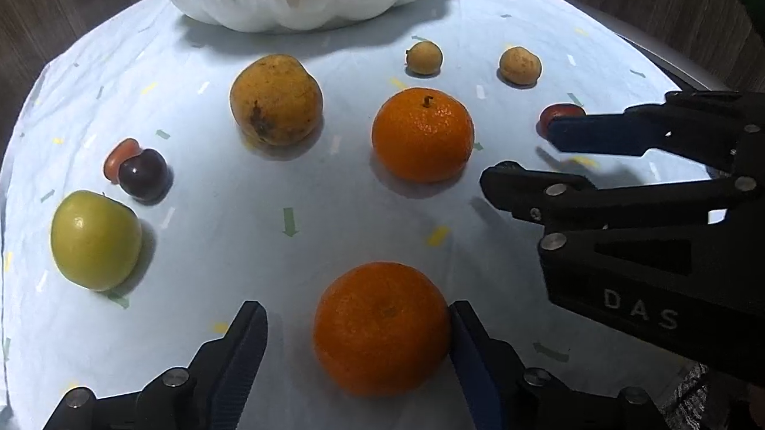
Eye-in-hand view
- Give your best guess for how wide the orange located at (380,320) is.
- ~41 mm
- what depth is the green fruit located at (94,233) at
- ~124 mm
